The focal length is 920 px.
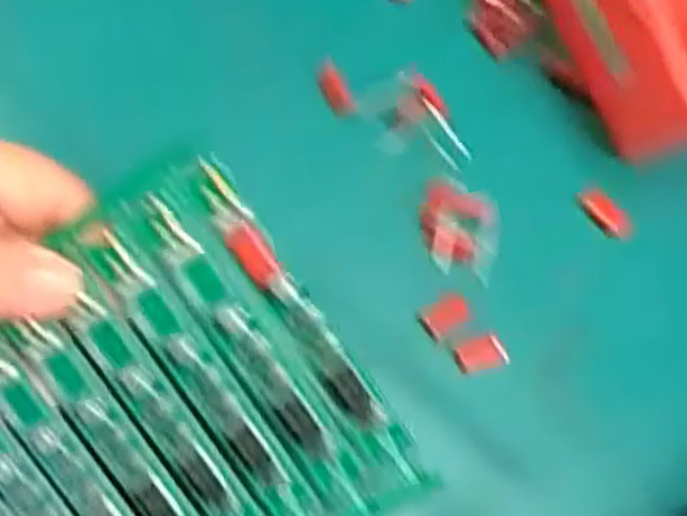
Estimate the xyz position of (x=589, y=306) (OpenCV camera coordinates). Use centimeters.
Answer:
(8.4, 1.8, 33.9)

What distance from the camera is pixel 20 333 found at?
25.5 centimetres

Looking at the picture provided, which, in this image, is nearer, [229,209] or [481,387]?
[229,209]

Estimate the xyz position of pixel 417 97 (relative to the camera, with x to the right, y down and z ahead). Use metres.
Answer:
(0.025, -0.055, 0.336)

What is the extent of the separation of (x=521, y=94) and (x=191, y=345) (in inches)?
6.33

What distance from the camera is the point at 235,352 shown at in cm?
25.8

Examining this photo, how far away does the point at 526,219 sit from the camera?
1.104 ft

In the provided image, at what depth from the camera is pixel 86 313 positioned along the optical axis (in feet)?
0.831

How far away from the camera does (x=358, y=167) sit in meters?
0.336

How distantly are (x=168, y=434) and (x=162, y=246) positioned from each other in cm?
5.6

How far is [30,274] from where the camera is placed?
0.244m

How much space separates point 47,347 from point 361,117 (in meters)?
0.143

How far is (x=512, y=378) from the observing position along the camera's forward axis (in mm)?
324

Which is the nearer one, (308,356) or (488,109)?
(308,356)

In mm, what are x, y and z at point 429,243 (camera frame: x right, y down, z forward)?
(29, -5, 327)

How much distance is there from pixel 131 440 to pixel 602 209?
0.183m

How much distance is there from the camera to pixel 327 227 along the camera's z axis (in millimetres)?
333

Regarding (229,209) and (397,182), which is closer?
(229,209)

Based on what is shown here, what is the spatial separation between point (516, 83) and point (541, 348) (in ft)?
0.313

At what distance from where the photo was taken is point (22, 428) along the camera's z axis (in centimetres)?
26.1
